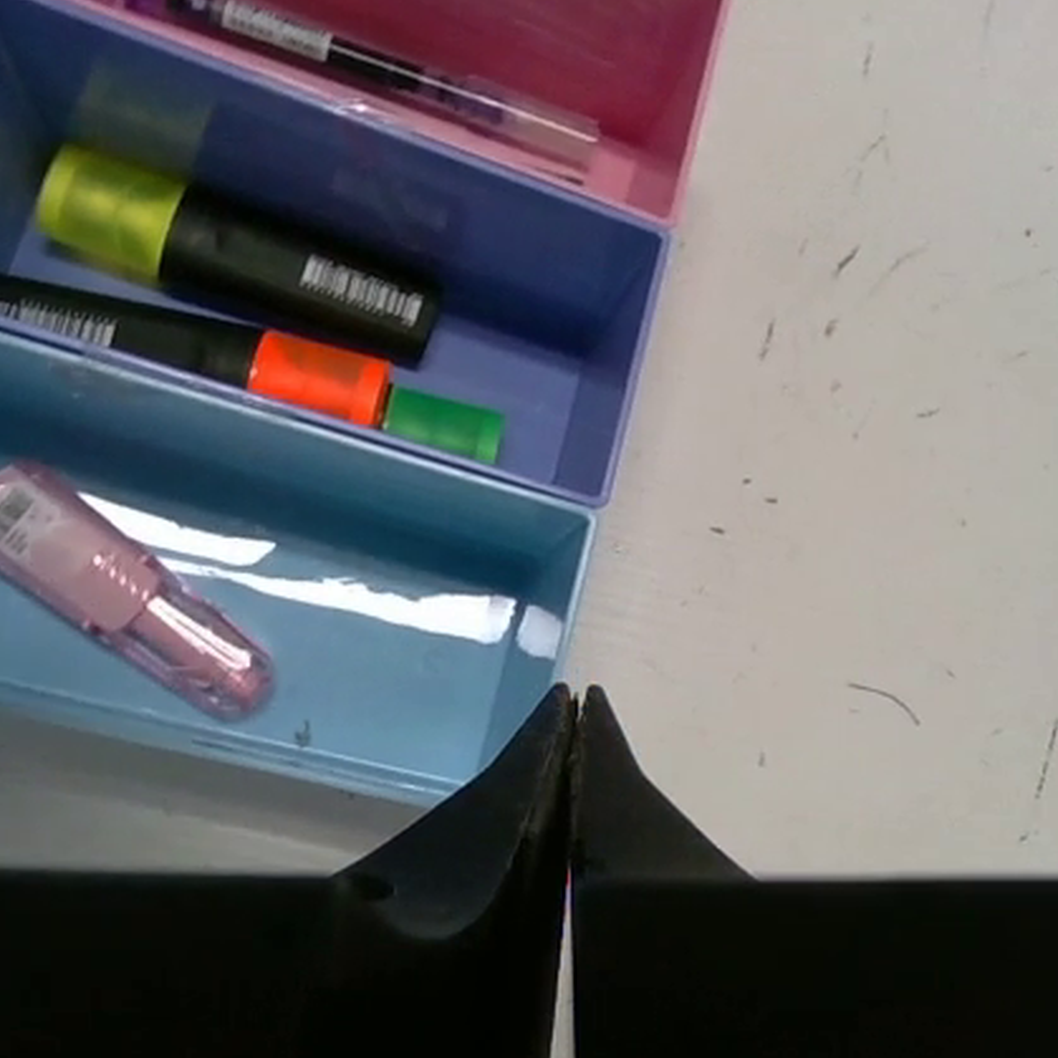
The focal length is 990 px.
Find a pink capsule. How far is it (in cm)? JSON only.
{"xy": [119, 589], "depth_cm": 24.9}
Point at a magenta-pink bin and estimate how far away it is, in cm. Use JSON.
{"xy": [617, 84], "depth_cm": 29.7}
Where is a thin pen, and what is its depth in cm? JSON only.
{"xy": [352, 51], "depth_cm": 28.8}
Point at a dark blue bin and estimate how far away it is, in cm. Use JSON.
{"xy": [544, 294], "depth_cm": 28.0}
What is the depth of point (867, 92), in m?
0.355
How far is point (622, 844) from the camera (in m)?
0.088
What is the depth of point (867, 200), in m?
0.349
